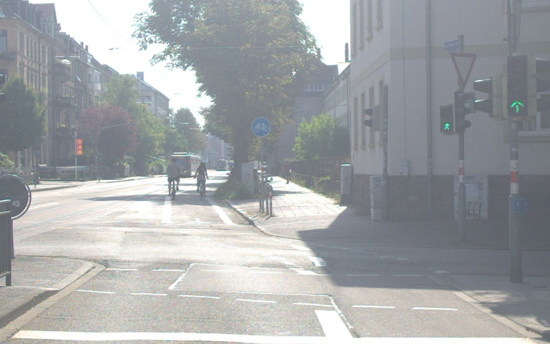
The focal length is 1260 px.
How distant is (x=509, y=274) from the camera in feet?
60.8

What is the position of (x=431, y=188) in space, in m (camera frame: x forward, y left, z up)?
(30.19, -3.74, -0.40)

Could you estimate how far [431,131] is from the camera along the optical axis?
30222 mm

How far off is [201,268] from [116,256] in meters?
2.12

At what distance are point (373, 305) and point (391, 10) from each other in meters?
19.5

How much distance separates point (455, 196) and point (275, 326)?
18.1 metres

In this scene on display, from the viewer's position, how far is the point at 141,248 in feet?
74.7

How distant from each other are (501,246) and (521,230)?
8.79 ft

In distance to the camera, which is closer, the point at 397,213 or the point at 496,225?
the point at 496,225

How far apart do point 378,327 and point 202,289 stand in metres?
3.86

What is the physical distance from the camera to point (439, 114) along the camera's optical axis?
30.1 metres

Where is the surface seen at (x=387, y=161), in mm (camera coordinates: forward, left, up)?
(34501, -3079, 294)

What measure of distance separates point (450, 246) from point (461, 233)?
87.9 inches

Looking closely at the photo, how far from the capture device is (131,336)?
11380 mm

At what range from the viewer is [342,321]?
1298 cm

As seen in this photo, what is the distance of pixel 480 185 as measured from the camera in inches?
1160

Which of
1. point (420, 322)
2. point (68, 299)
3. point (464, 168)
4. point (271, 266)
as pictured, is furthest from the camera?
point (464, 168)

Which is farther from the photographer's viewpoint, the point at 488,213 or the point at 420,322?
the point at 488,213

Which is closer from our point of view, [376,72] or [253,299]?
[253,299]

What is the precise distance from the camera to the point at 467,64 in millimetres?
25279

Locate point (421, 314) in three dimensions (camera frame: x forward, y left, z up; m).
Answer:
(13.70, -1.59, -1.54)

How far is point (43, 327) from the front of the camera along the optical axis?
38.4 feet

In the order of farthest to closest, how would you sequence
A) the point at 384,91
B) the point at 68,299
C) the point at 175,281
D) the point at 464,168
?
1. the point at 384,91
2. the point at 464,168
3. the point at 175,281
4. the point at 68,299
